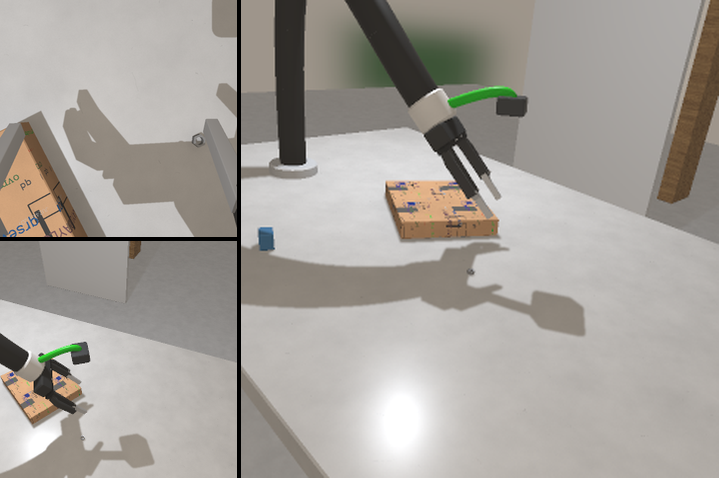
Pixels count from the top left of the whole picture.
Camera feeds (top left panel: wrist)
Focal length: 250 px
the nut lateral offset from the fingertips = right: 7 cm
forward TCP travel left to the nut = 5 cm
